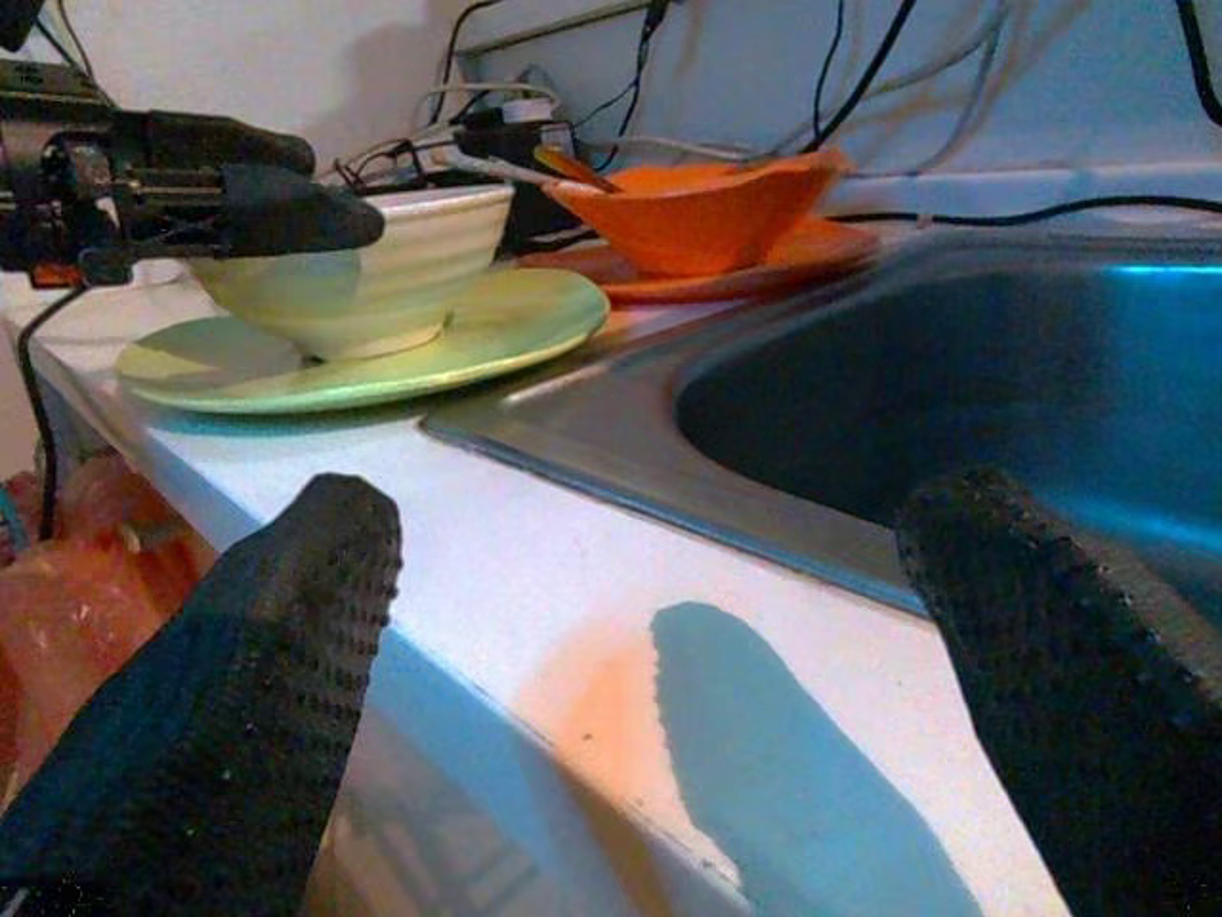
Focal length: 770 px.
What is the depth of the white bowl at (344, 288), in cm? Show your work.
True size ≈ 10.7 cm
Opposite edges: (249, 322), (501, 233)
Size in the image = √((501 − 249)² + (322 − 233)²) = 267 px
Distance = focal length × true size ÷ size in the image = 770 × 10.7 ÷ 267 = 30.9 cm
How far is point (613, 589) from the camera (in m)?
0.165
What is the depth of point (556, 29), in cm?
79.7
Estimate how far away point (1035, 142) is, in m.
0.508
